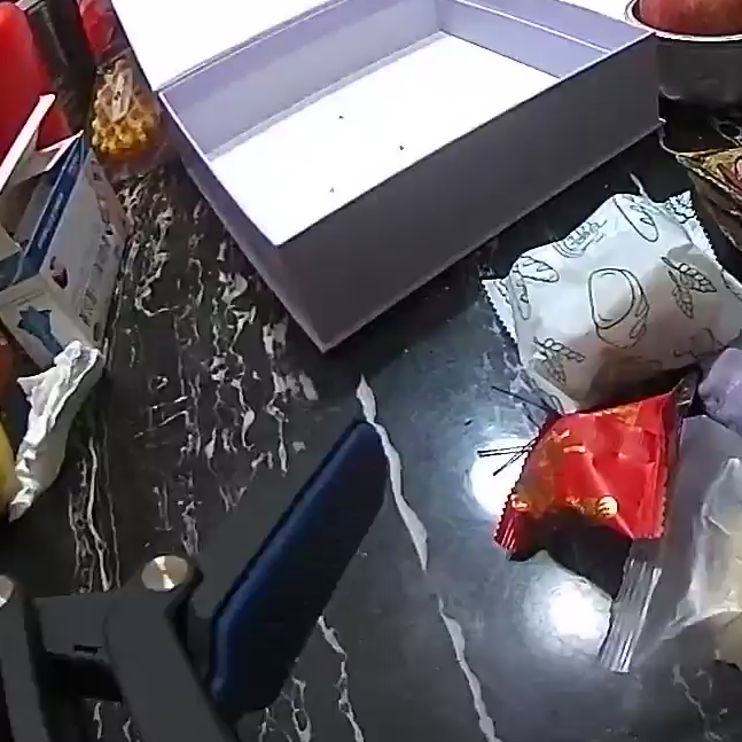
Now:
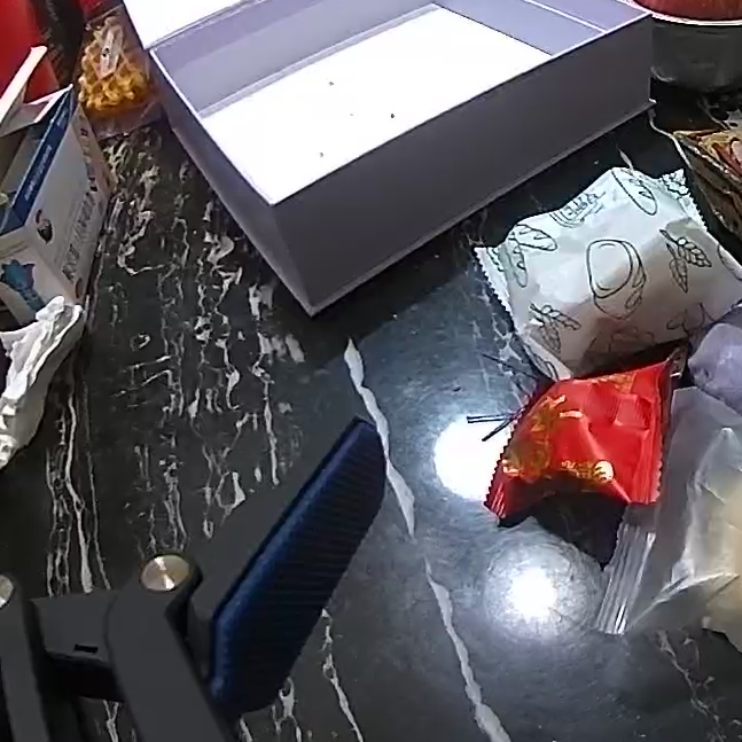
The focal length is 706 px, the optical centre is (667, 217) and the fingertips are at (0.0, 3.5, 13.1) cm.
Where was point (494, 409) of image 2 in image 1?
[505, 442]
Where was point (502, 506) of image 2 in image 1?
[512, 541]
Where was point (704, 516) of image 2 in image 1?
[710, 550]
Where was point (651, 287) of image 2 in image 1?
[656, 315]
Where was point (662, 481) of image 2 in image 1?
[666, 516]
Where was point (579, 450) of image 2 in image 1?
[584, 485]
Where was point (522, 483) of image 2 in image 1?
[530, 518]
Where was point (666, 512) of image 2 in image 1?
[673, 546]
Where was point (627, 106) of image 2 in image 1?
[636, 126]
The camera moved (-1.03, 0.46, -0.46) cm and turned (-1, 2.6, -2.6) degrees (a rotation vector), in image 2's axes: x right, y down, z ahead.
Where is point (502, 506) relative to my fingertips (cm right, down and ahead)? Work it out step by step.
In image 1: (512, 541)
Lens distortion: too large to triangulate
Depth ~ 20.5 cm
Right of the camera ~ -5.2 cm
Down from the camera ~ 9.1 cm
Offset = (right, down, depth) - fingertips = (-5.2, 9.1, 20.5) - (0.0, 3.5, 13.1) = (-5.2, 5.6, 7.4) cm
Would the fingertips close on that exact spot? no
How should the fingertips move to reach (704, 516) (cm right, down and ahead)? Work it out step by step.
In image 1: (710, 550)
Lens distortion: noticeable, but triangulation still works here
Without the rotation = (710, 550) rotated by (1, -2.6, 2.6) degrees = (663, 536)
Parallax in x = 663 - 704 = -41 px
Pixels from centre = 663 - 667 = -4 px
Depth = (focal length * move right - pixels from centre * move ahead) / parallax = (706 * (-1.03) - (-4) * (-0.46)) / (-41) = (-727.18 - 1.84) / (-41) = -729.02 / (-41) = 17.8 cm
Right of the camera ~ 1.0 cm
Down from the camera ~ 8.1 cm
Offset = (right, down, depth) - fingertips = (1.0, 8.1, 17.8) - (0.0, 3.5, 13.1) = (1.0, 4.6, 4.7) cm
Would the fingertips close on that exact spot? no
